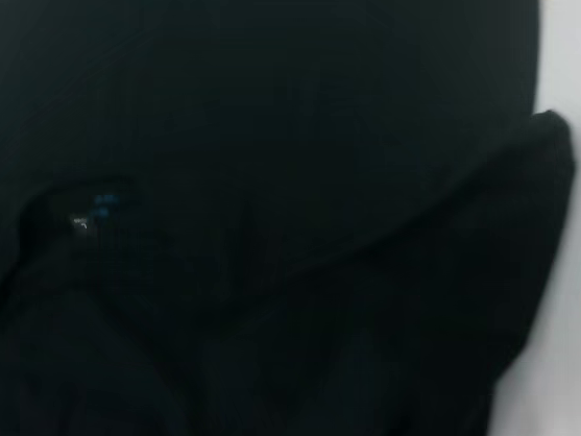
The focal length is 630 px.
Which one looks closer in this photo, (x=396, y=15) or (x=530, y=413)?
(x=530, y=413)

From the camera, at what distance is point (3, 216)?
17.47 inches

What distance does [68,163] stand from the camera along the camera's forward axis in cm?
43.4

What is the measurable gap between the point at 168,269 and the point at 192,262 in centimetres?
1.6

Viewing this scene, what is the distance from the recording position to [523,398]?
23.4 cm

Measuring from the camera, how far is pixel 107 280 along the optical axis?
36.7 cm

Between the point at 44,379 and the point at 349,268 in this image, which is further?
the point at 44,379

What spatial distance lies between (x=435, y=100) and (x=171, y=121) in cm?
17.2

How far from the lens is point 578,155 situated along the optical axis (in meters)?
0.26

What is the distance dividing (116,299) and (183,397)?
7.9cm

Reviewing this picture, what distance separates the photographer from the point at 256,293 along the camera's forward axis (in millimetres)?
313

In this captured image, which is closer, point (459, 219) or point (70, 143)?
point (459, 219)

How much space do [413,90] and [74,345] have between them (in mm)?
231

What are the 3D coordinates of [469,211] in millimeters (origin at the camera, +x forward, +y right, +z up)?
(274, 78, 3)

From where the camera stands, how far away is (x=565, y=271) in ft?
0.81

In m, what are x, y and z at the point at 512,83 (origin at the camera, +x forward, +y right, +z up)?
(0.292, 0.102, 0.062)

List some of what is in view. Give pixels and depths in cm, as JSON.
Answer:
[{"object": "small blue neck label", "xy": [104, 207], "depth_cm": 39.5}]

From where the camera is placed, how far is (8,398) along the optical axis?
0.37m
